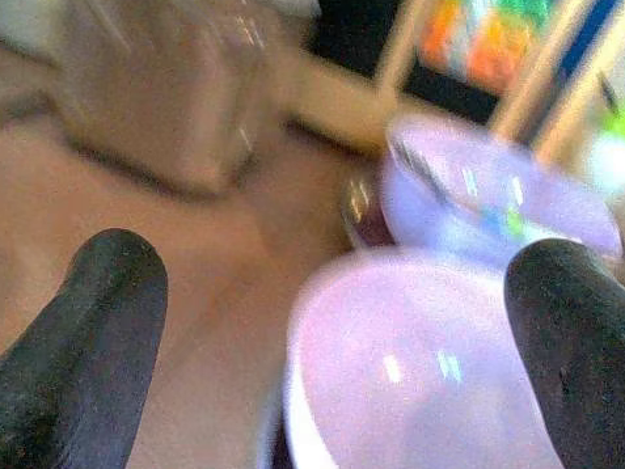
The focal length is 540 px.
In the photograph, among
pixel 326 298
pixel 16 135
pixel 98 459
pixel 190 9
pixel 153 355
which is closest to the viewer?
pixel 98 459

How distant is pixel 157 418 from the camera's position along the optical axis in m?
0.194

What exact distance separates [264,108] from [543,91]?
18.2 centimetres

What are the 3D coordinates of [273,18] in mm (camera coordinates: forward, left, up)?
(262, 20, 106)

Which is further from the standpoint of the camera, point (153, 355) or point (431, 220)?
point (431, 220)

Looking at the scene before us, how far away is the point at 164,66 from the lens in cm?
26.3

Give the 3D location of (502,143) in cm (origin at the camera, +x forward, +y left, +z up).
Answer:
(36.6, -13.0, 6.2)

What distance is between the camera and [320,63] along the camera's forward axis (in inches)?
14.89

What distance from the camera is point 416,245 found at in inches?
10.88

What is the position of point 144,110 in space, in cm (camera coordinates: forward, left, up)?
(27.9, 8.9, 6.5)

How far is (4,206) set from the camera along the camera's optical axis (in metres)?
0.264

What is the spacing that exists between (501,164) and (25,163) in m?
0.296

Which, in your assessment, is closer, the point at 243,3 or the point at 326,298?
the point at 326,298

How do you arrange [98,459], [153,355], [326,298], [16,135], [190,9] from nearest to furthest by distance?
[98,459]
[153,355]
[326,298]
[190,9]
[16,135]

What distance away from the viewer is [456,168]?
0.351 metres

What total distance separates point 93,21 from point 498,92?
0.812 ft

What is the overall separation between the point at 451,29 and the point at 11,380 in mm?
342

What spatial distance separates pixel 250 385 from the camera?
0.719 ft

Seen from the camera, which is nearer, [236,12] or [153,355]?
[153,355]

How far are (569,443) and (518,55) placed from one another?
31.0 centimetres

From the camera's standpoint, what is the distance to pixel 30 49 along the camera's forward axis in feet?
1.271

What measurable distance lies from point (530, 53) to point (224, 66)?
0.197 meters

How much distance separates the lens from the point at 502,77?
34.7 cm
